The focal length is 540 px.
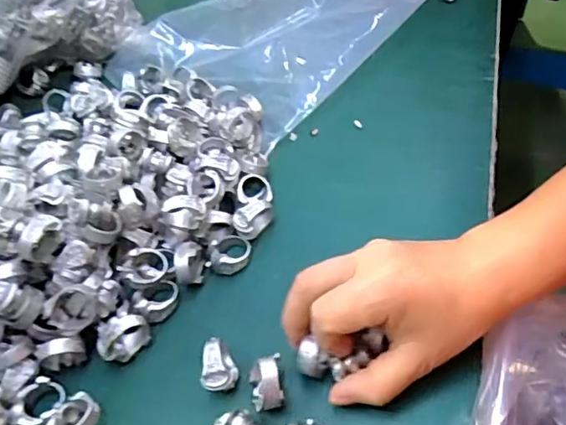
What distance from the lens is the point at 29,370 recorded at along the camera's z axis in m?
0.356

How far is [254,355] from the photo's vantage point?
35.7 centimetres

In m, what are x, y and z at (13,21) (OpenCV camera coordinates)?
(-0.231, -0.167, 0.485)

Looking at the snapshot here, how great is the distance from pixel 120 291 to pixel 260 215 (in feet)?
0.339

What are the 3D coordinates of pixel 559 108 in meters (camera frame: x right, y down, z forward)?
(0.629, -0.234, 1.150)

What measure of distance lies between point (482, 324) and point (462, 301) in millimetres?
22

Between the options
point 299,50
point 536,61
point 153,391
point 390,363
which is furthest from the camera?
point 536,61

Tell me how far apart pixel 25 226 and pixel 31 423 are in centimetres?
11.3

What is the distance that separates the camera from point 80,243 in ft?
1.225

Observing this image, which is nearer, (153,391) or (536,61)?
(153,391)

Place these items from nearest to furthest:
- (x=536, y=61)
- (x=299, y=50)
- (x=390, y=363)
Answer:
1. (x=390, y=363)
2. (x=299, y=50)
3. (x=536, y=61)

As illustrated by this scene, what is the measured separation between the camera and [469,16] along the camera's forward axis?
48.3cm

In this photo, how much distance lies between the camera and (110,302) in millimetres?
368

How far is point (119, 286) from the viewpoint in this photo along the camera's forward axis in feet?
1.238

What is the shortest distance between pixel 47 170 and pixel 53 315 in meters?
0.108

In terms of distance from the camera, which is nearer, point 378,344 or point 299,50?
point 378,344

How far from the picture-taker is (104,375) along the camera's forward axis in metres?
0.362

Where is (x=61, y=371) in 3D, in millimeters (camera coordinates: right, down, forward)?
(-134, 96, 366)

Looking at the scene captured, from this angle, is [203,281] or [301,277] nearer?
[301,277]

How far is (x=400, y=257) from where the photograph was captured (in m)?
0.289

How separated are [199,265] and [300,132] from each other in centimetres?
13.6

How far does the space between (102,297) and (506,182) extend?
0.886m

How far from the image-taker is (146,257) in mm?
387
